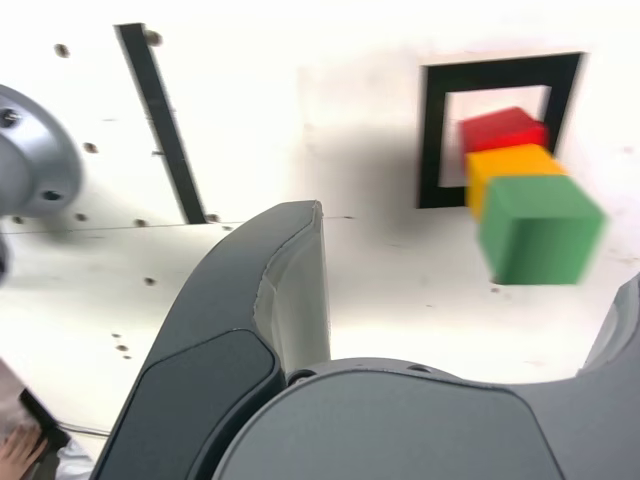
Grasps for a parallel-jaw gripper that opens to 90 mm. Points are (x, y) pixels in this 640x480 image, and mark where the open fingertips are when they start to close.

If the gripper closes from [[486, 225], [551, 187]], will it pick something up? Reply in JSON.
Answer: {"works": false, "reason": "too_narrow"}

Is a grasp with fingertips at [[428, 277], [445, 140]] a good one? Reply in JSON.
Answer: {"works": false, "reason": "misses"}

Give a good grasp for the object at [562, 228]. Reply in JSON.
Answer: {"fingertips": [[487, 270], [590, 154]]}

